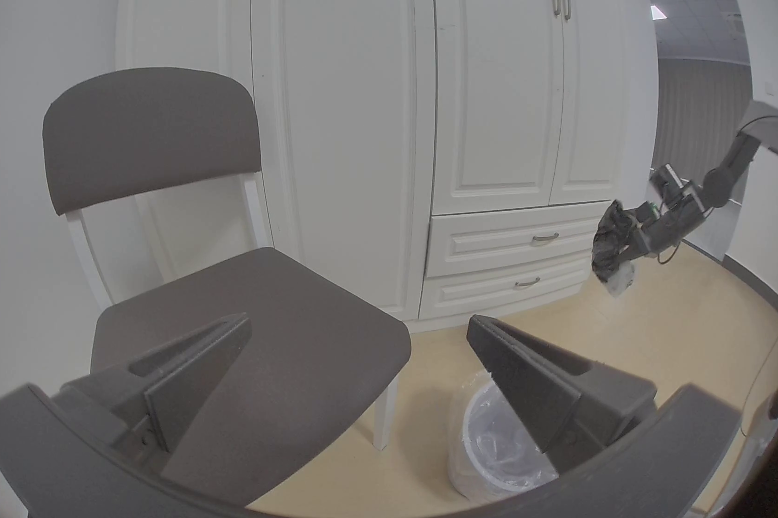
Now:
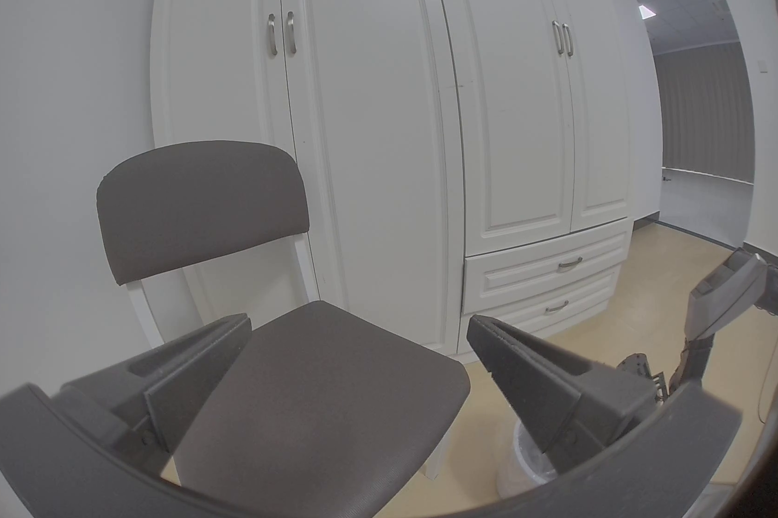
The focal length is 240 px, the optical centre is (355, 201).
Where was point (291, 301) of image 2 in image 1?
[242, 247]
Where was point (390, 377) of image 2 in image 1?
[320, 330]
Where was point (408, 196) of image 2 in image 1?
[372, 142]
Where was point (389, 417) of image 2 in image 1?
[307, 375]
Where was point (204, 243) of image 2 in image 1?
[142, 173]
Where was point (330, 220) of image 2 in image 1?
[286, 162]
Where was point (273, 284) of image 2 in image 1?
[226, 229]
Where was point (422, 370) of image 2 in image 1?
[357, 326]
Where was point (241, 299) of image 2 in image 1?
[195, 244]
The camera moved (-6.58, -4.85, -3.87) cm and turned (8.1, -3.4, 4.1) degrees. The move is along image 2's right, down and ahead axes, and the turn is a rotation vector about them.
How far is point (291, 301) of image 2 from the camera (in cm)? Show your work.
Match in image 1: (242, 247)
Lens distortion: too large to triangulate
Estimated depth ≈ 61.7 cm
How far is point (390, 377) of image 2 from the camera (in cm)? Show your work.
Match in image 1: (320, 330)
Lens distortion: too large to triangulate
Estimated depth ≈ 29.4 cm
